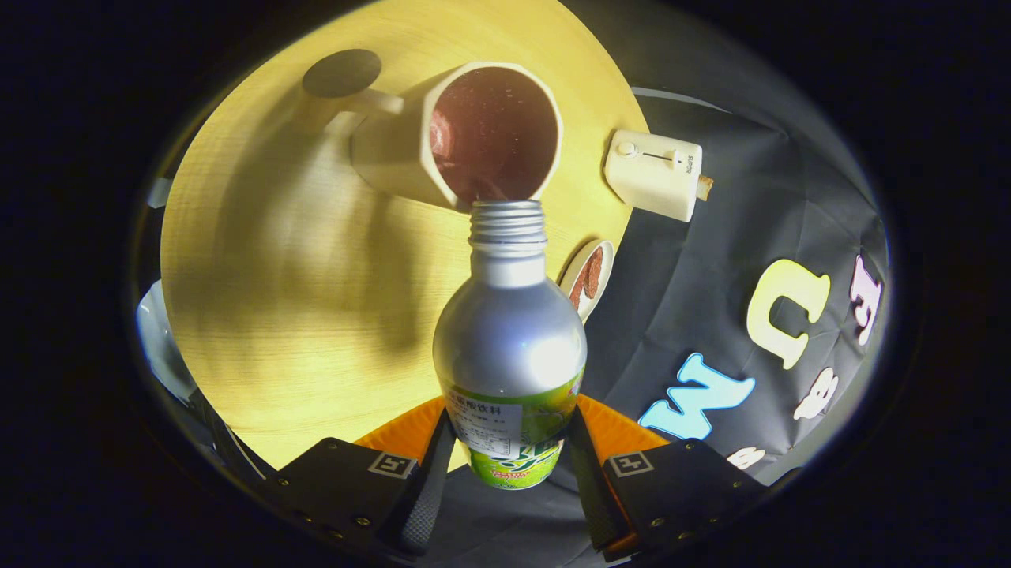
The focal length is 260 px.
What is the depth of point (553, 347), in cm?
8.5
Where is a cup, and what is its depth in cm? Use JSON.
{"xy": [464, 147], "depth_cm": 15.9}
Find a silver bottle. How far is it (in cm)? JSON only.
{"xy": [510, 338], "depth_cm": 8.2}
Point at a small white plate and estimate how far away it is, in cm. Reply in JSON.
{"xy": [580, 259], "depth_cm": 42.1}
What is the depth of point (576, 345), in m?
0.09
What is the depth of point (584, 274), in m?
0.46
